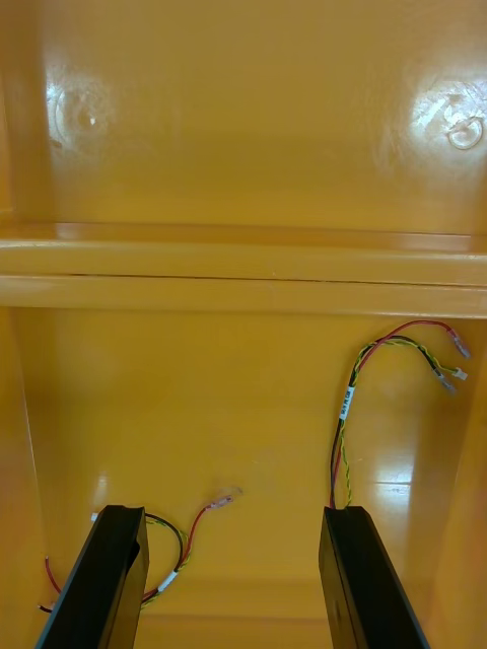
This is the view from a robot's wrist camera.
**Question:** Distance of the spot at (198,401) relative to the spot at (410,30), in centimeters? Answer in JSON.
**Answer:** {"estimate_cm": 24}

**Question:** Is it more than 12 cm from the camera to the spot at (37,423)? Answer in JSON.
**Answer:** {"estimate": true}

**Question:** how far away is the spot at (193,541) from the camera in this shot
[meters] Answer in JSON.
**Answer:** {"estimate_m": 0.30}

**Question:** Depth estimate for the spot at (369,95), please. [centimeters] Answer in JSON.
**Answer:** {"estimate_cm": 21}

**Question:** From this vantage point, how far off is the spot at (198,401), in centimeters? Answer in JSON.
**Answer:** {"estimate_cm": 27}

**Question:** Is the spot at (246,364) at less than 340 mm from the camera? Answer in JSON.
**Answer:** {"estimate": true}

